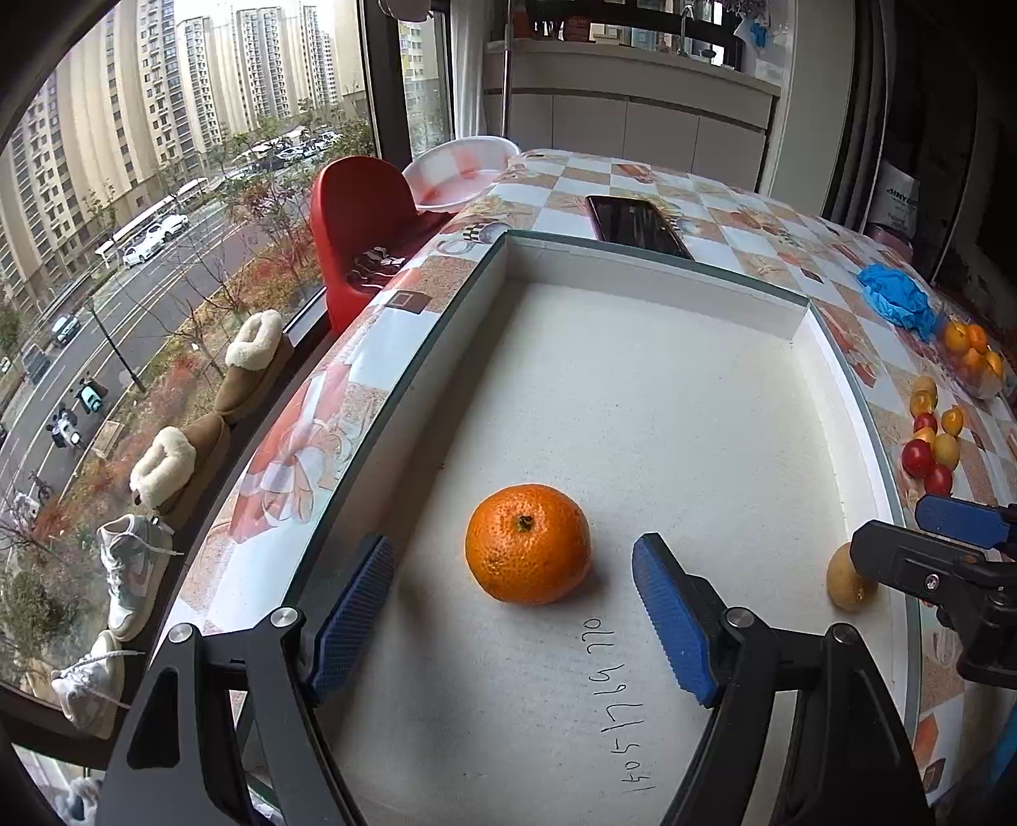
Along the camera's depth axis, the orange mandarin relative to the shallow box tray at column 642, row 257 is closer.
Vertical direction in the photo, the shallow box tray at column 642, row 257 to the orange mandarin: down.
